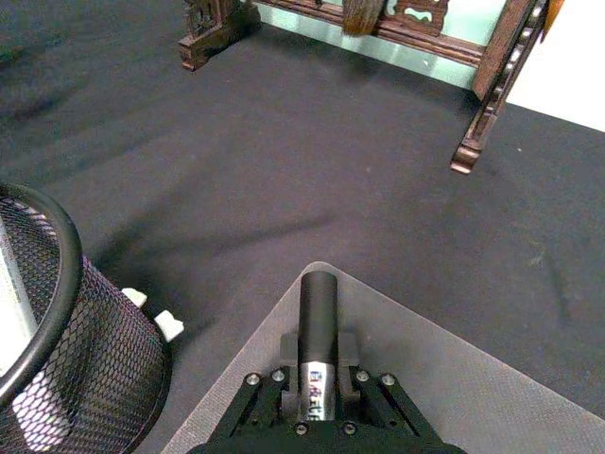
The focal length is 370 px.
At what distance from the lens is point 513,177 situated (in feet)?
0.827

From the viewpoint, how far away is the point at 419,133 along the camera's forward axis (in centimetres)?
28.0

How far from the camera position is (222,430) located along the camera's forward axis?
113 millimetres

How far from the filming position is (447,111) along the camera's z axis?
29.6 cm

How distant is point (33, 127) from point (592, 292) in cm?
39.8

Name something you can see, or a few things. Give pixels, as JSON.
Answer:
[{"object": "water-based marker", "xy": [319, 323]}]

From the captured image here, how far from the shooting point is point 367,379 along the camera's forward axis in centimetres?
13.6

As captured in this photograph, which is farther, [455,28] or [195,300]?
[455,28]

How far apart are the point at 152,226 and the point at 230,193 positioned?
0.053 m

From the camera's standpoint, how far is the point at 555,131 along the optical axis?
0.278m

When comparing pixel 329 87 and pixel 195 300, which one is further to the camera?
pixel 329 87

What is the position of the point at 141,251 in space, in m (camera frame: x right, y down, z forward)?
(-0.095, 0.014, 0.221)

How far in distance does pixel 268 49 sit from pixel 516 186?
25.1 cm

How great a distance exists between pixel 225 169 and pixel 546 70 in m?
0.246

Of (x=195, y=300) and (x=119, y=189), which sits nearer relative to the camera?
(x=195, y=300)

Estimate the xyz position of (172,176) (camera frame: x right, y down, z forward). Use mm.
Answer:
(-89, -35, 258)

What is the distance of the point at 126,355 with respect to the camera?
14.0cm

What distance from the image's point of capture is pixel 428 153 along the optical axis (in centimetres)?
26.7
